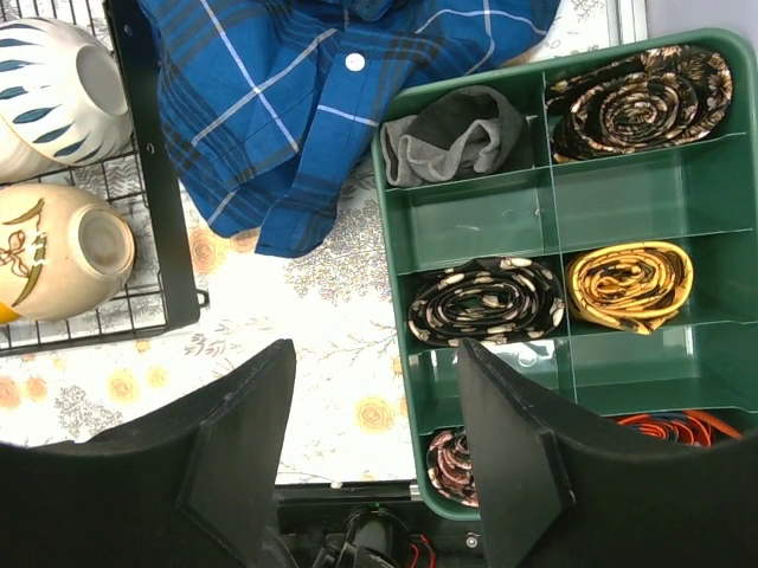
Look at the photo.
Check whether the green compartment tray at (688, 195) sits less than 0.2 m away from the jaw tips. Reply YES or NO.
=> NO.
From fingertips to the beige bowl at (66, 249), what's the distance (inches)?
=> roughly 12.1 in
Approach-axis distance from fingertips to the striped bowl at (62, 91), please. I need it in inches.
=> Approx. 9.6 in.
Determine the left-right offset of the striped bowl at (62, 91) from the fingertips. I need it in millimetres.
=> Around 232 mm to the left.
